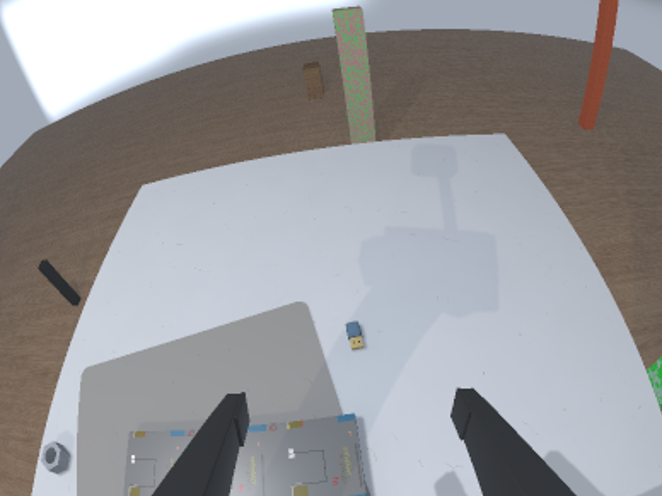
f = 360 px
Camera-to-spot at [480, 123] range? Approximately 1.923 metres
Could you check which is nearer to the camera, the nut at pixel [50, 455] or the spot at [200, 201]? The nut at pixel [50, 455]
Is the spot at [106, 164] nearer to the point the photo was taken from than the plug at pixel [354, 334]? No
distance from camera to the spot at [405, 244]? Approximately 0.438 metres
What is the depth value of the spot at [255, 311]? Approximately 0.398 metres
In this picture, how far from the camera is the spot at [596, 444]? Approximately 0.235 metres
